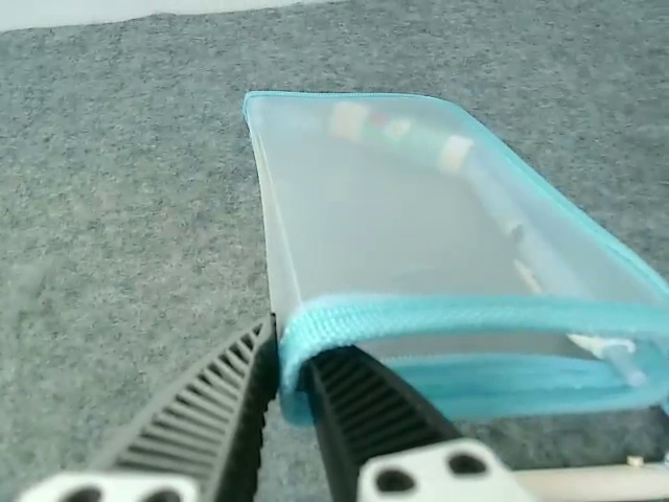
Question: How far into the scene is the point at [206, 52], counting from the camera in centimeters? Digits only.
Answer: 31.0

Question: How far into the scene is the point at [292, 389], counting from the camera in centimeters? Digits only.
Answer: 12.1

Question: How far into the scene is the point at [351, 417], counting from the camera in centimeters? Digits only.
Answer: 9.3

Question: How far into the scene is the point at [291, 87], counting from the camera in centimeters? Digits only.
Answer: 28.9

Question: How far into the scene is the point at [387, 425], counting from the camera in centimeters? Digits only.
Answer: 8.9

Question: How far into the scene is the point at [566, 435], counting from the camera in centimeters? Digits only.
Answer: 17.7

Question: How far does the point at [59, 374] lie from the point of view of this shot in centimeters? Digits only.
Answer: 19.9

